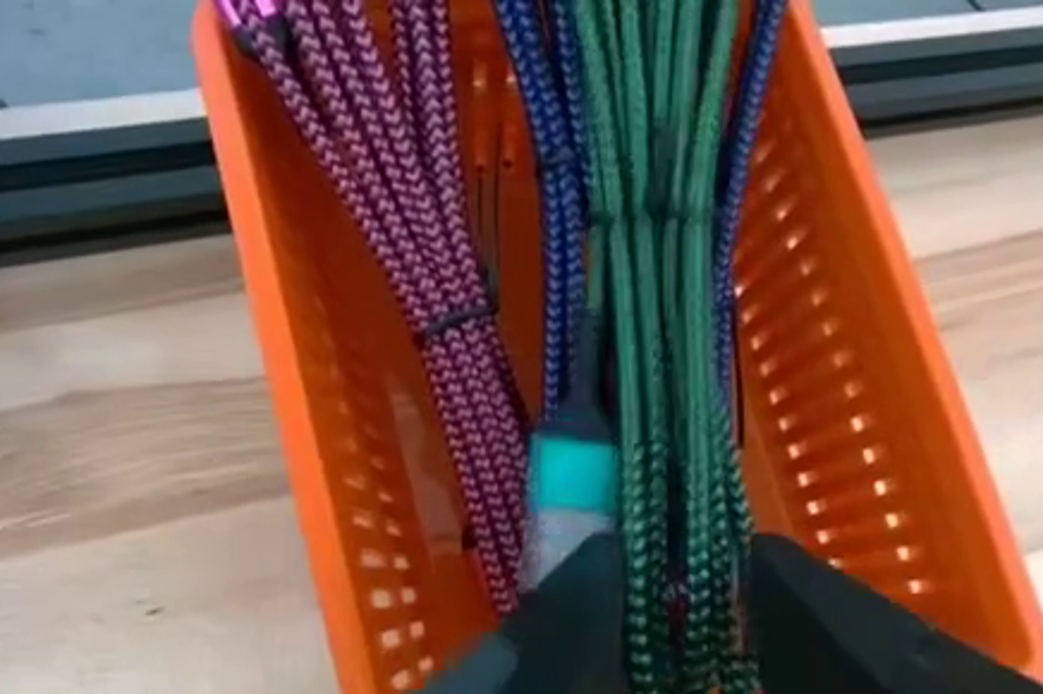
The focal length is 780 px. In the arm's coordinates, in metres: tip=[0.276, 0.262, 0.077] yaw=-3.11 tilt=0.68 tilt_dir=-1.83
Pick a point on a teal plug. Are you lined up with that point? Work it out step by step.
Teal plug: pixel (570, 479)
Spot straight below the gripper: (693, 573)
Offset right in the image ≈ -0.017 m
Offset up in the image ≈ 0.015 m
Image right, in the arm's axes = (cos(yaw), sin(yaw)) = (cos(-3.11), sin(-3.11)) = (-1.000, -0.032)
Image up, in the arm's axes = (-sin(yaw), cos(yaw)) = (0.032, -1.000)
Move = offset right * image right + offset up * image up = -0.017 * (-1.000, -0.032) + 0.015 * (0.032, -1.000) = (0.017, -0.014) m
Goal = tip + move = (0.276, 0.262) + (0.017, -0.014) = (0.293, 0.248) m
Length of the move = sqrt(0.017^2 + (-0.014)^2) = 0.022 m
Lined up (within 0.02 m)? 0.022 >= 0.02, so no
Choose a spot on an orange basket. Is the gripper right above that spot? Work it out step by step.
Orange basket: pixel (900, 479)
Spot straight below the gripper: (693, 573)
Offset right in the image ≈ 0.054 m
Offset up in the image ≈ 0.023 m
Image right, in the arm's axes = (cos(yaw), sin(yaw)) = (cos(-3.11), sin(-3.11)) = (-1.000, -0.032)
Image up, in the arm's axes = (-sin(yaw), cos(yaw)) = (0.032, -1.000)
Move = offset right * image right + offset up * image up = 0.054 * (-1.000, -0.032) + 0.023 * (0.032, -1.000) = (-0.053, -0.025) m
Goal = tip + move = (0.276, 0.262) + (-0.053, -0.025) = (0.223, 0.237) m
Length of the move = sqrt((-0.053)^2 + (-0.025)^2) = 0.059 m
Lined up (within 0.02 m)? 0.059 >= 0.02, so no
